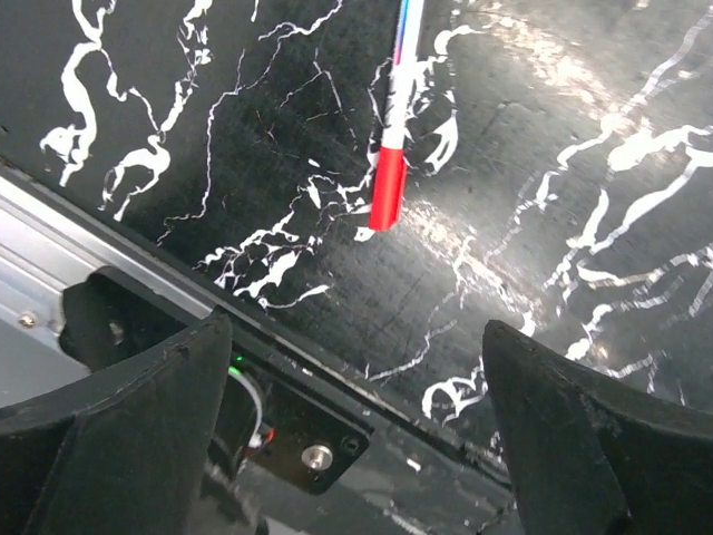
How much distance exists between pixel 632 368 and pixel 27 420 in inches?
11.41

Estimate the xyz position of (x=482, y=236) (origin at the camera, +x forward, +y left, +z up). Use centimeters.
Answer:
(25.0, -6.6, 1.6)

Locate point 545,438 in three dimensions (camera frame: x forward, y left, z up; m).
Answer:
(0.098, -0.039, -0.035)

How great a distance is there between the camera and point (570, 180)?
23.4cm

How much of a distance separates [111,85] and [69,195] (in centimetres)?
6.8

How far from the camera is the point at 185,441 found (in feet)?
0.379

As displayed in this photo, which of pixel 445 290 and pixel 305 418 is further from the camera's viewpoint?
pixel 305 418

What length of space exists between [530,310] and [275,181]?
0.506 ft

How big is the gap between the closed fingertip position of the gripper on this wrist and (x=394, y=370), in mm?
147

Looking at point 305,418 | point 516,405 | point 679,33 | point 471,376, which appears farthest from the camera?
point 305,418

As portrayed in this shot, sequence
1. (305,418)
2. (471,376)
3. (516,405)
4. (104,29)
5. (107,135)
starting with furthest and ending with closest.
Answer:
(305,418) > (471,376) > (107,135) > (104,29) > (516,405)

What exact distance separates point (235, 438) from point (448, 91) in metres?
0.203

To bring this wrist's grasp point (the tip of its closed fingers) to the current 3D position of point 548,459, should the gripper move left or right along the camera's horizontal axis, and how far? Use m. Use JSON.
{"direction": "right", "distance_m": 0.040}

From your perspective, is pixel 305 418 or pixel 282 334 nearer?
pixel 282 334

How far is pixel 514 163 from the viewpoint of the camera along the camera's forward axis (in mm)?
234

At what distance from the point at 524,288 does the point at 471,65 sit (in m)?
0.117

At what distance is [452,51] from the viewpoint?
0.218m

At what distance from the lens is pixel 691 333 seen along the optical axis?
0.850ft

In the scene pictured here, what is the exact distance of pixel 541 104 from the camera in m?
0.222

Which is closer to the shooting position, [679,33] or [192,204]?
[679,33]

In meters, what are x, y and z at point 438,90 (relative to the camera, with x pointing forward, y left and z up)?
(0.225, -0.038, 0.082)

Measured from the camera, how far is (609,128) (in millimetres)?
223

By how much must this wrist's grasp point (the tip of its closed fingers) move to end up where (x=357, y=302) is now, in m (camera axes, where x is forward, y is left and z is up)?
(0.123, -0.001, -0.001)

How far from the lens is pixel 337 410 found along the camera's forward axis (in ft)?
1.001

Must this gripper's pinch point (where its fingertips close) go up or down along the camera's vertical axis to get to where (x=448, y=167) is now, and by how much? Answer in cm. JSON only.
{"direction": "up", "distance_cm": 6.8}

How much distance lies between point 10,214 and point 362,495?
0.921 ft

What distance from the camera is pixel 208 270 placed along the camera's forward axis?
0.898 feet
